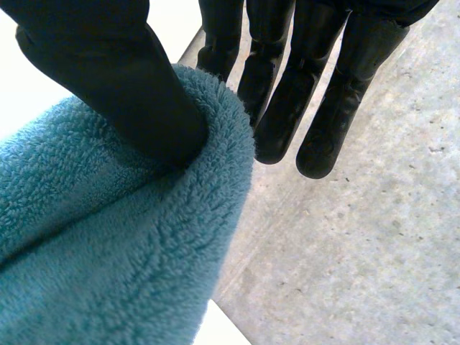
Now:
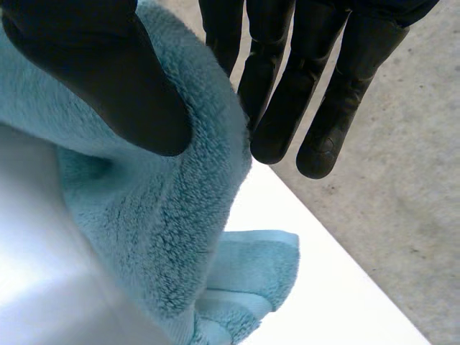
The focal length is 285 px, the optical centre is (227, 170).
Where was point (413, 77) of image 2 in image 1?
[358, 231]
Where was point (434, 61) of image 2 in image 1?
[373, 216]
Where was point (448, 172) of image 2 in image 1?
[416, 333]
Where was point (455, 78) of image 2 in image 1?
[395, 233]
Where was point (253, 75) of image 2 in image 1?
moved
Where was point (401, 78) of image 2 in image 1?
[348, 232]
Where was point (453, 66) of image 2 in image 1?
[390, 222]
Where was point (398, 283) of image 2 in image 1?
out of view
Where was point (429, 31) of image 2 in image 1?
[362, 190]
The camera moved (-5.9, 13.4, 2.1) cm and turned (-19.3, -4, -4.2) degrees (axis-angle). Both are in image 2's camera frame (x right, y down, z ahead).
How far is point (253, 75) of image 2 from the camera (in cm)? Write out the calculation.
Match in image 1: it moved, so can't triangulate
Depth by eye ≈ 14.5 cm
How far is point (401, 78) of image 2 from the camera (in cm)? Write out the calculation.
Match in image 1: (348, 232)
Lens distortion: small
Without the rotation = (348, 232) rotated by (19.3, 4, 4.2) degrees = (368, 145)
Parallax in y = 145 − 78 = 67 px
Pixels from centre = 145 − 170 = -25 px
Depth = (focal length × move down − pixels from centre × move ahead) ÷ parallax = (285 × 13.4 − (-25) × 2.1) ÷ 67 = (3819 − (-52.5)) ÷ 67 = 3871.5 ÷ 67 = 57.8 cm
